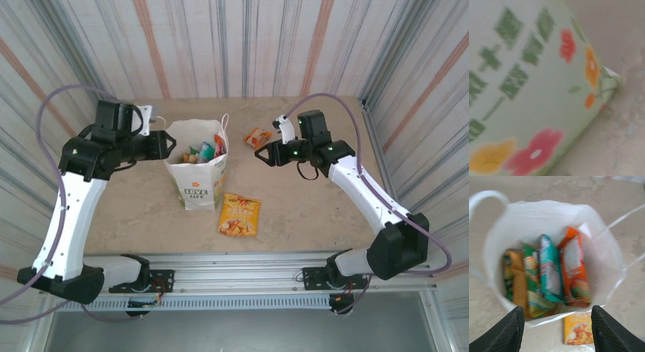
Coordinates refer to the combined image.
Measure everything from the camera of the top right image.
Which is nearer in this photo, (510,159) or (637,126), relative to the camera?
(510,159)

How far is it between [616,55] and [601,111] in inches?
3.09

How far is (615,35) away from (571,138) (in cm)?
16.4

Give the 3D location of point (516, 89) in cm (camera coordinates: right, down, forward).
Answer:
(-2.9, 0.1, 21.2)

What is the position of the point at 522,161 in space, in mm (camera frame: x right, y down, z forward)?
(-33, 70, 275)

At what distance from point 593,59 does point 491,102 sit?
0.128 metres

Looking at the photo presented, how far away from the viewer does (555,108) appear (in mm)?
257

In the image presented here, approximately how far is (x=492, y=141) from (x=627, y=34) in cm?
24.7

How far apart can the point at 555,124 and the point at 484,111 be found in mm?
88

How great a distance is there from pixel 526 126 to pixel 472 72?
0.256 ft

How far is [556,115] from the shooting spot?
0.866ft

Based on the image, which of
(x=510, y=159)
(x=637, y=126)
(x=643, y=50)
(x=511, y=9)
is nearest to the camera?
(x=511, y=9)

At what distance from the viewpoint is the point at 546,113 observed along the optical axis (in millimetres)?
251

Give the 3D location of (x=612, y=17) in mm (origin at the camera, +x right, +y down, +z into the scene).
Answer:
(77, -97, 418)

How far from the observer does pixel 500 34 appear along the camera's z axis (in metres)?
0.186

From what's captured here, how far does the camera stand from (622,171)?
31.6 cm

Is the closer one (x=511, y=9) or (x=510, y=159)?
(x=511, y=9)

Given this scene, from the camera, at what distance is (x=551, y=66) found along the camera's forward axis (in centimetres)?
22.9

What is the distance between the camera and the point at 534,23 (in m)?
0.204

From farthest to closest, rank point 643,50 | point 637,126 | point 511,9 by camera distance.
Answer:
point 643,50 → point 637,126 → point 511,9

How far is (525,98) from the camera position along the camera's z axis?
0.731 ft

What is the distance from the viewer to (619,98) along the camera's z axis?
1.173ft

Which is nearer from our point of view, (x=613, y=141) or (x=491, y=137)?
(x=491, y=137)
